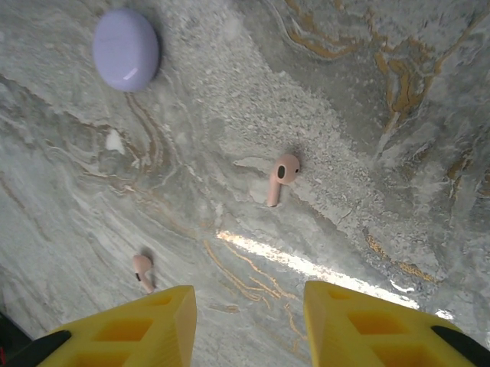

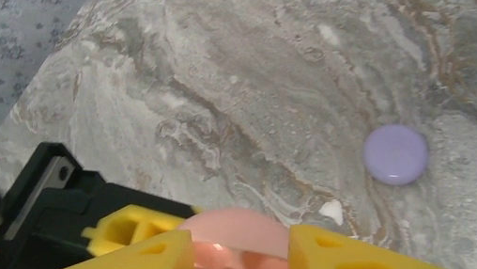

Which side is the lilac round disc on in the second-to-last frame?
left
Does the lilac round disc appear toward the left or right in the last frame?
right
